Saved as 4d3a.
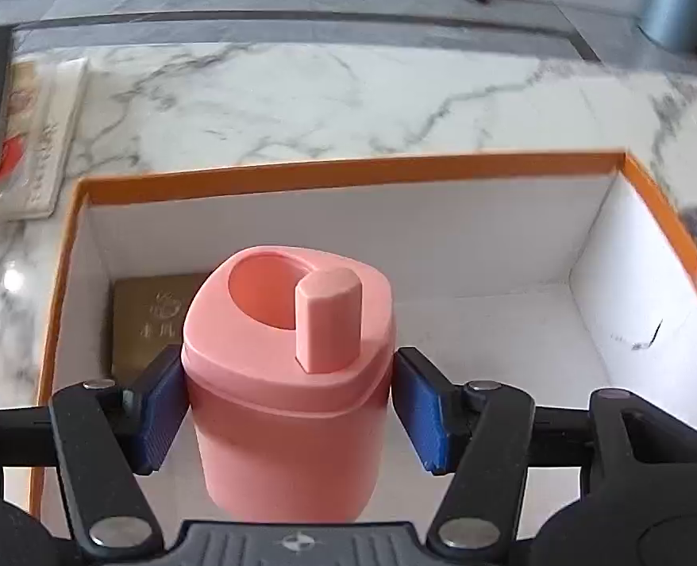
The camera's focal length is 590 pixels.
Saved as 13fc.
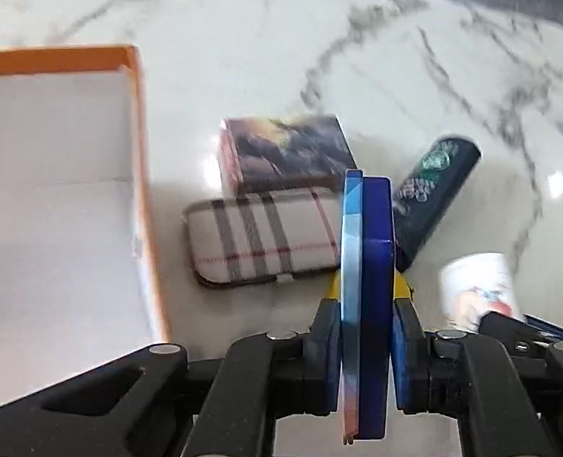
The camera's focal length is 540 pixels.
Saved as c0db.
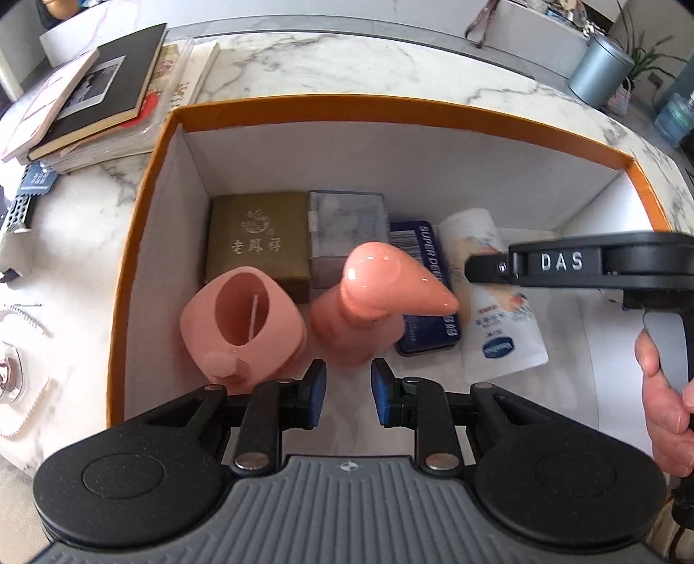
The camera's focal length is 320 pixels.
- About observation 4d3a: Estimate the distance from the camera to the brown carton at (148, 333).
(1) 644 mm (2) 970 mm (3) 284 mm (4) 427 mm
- 3
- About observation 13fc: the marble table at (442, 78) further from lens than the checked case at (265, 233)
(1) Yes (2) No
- 1
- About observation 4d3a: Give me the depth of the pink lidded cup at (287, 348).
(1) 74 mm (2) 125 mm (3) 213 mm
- 2
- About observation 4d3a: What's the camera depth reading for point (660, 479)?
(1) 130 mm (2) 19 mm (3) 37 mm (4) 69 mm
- 4
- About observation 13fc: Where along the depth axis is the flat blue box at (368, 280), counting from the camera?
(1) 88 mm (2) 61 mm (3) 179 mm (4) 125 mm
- 4
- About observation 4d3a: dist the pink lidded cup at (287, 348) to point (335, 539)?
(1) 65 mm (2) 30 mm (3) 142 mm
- 1
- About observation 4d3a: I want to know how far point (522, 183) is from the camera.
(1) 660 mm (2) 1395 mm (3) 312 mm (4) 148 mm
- 3
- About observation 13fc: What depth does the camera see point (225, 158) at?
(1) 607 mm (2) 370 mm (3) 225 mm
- 2
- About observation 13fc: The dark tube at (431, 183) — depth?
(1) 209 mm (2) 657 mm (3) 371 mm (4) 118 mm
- 3
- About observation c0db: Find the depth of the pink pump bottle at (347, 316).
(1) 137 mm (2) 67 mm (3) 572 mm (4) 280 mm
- 1
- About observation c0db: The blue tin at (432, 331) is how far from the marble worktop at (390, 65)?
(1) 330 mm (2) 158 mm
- 1
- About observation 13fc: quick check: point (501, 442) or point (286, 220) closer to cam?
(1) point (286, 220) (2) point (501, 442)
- 2
